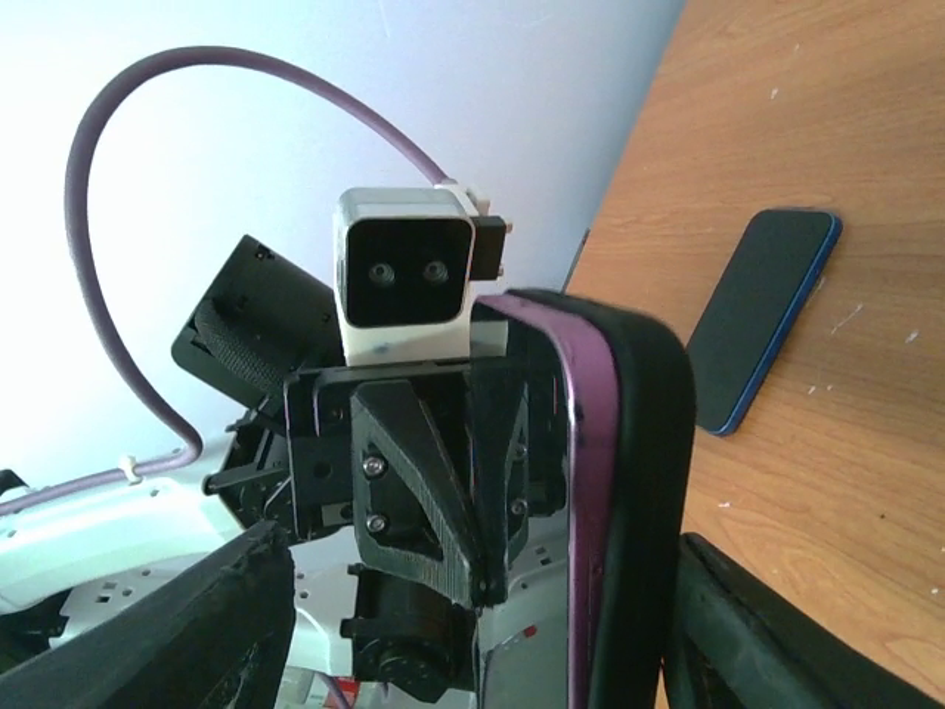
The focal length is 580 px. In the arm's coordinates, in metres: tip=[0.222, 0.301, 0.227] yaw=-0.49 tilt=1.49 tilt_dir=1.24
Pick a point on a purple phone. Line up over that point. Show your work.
Purple phone: at (588, 427)
Going straight down, the gripper lands: right of the picture
Offset right in the picture ≈ 0.032 m (as if seen from straight overhead; perspective puts the point's pixel left of the landing spot)
Offset up in the picture ≈ -0.001 m
Picture right, in the arm's axes = (cos(yaw), sin(yaw)) = (cos(-0.49), sin(-0.49)) = (0.882, -0.471)
Picture up, in the arm's axes = (-sin(yaw), cos(yaw)) = (0.471, 0.882)
Move = offset right × picture right + offset up × picture up = 0.032 × (0.882, -0.471) + (-0.001) × (0.471, 0.882) = (0.028, -0.016) m
New position = tip + move = (0.222, 0.301) + (0.028, -0.016) = (0.250, 0.285) m
Distance to move = √(0.028² + (-0.016)²) = 0.032 m
Lined up already (within 0.02 m)? 0.032 ≥ 0.02, so no
